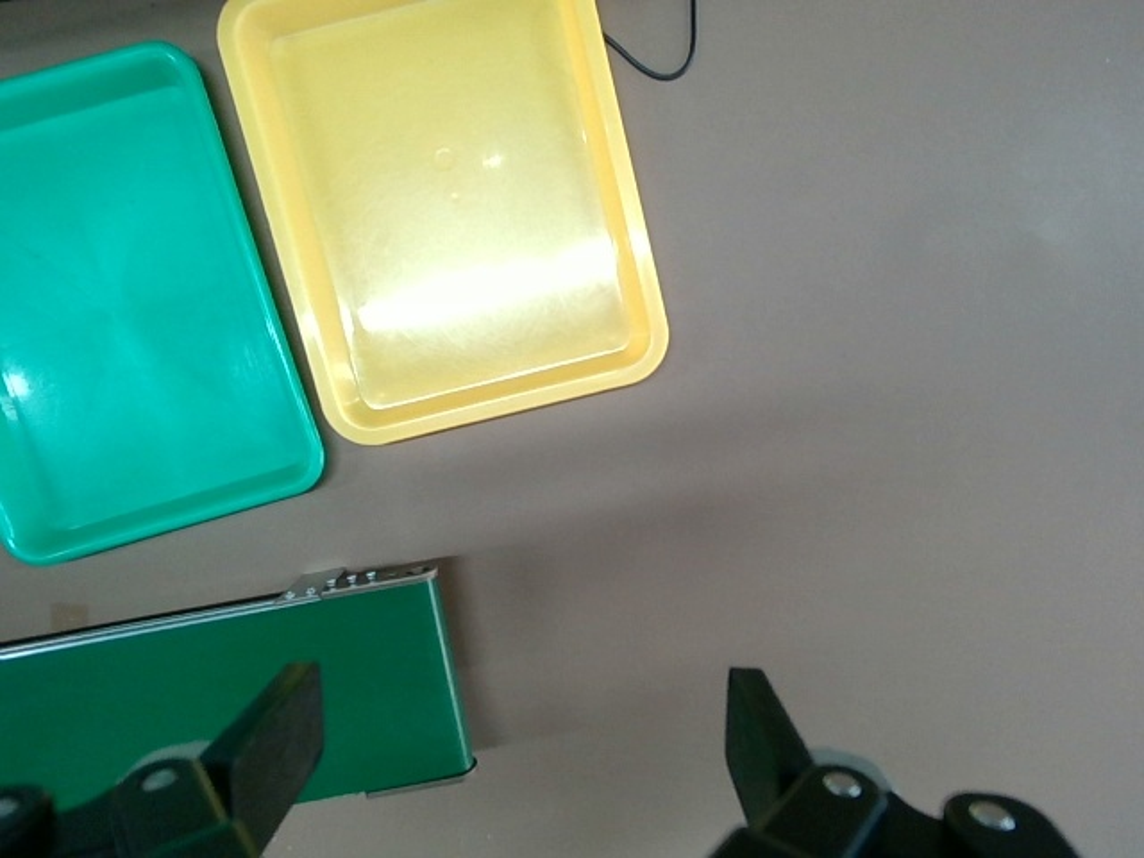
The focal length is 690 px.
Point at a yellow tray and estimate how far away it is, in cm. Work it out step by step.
Location: (438, 147)
Opposite edges: (273, 230), (626, 146)
Size in pixels = √((626 − 273)² + (230 − 146)²) = 363 px
Physical size ≈ 26.3 cm
Distance from the camera = focal length × physical size ÷ size in pixels = 690 × 26.3 ÷ 363 = 50.0 cm
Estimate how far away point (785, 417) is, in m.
0.556
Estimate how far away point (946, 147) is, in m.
0.537
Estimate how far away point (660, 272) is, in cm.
53.8
